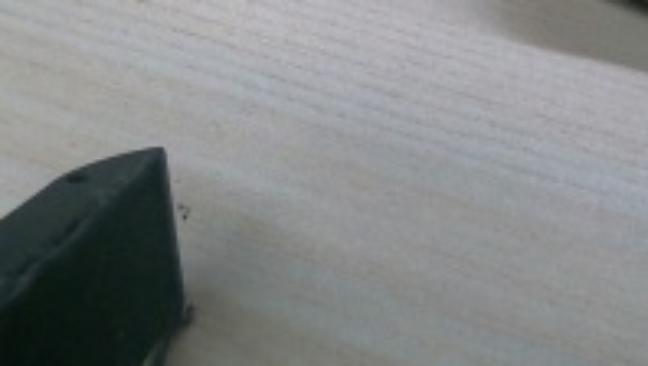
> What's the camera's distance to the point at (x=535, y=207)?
9.9 cm
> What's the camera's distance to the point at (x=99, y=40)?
12.3 cm
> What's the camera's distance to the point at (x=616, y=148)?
10.1 cm
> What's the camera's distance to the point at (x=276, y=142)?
11.0 cm
